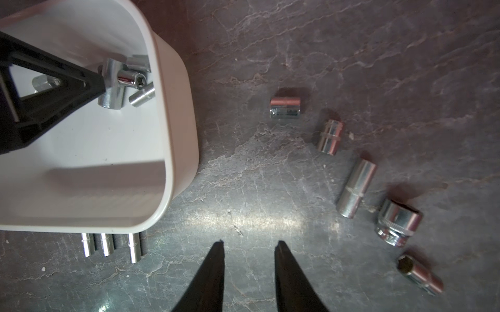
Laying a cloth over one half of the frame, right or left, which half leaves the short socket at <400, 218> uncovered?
Left.
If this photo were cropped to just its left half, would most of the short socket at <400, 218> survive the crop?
No.
